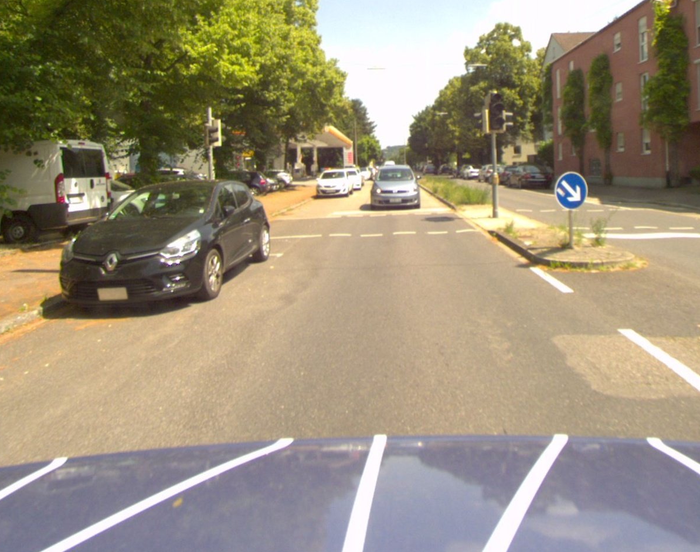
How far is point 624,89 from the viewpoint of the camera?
26697mm

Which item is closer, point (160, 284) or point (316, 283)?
point (160, 284)

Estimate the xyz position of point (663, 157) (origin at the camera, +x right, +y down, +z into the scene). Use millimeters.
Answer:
(14711, -5462, 23531)

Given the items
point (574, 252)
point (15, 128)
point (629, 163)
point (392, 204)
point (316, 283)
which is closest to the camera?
point (316, 283)

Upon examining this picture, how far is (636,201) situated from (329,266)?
1751cm

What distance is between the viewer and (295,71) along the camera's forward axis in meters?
26.2

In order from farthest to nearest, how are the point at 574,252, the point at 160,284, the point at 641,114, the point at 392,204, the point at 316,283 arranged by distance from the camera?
the point at 641,114, the point at 392,204, the point at 574,252, the point at 316,283, the point at 160,284

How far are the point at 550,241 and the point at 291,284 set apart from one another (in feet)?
17.1

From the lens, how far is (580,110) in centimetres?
3260

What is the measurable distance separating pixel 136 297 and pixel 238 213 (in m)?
2.43

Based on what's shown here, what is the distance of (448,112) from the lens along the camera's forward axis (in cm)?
7050

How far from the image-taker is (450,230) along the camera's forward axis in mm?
13267

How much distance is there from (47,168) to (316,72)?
22.3m

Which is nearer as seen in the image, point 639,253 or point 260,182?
point 639,253

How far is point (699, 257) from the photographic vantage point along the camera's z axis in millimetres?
8885

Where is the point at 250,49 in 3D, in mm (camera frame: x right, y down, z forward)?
(-3127, -7112, 15990)

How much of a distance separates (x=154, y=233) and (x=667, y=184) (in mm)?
24544

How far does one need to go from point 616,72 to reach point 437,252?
78.8 ft

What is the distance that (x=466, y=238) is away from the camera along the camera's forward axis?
38.7ft

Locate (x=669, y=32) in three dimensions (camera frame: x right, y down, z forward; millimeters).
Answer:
(14688, -10986, 21955)

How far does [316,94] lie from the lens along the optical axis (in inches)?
1392

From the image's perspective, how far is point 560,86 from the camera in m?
36.6

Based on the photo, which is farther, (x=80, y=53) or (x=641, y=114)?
(x=641, y=114)
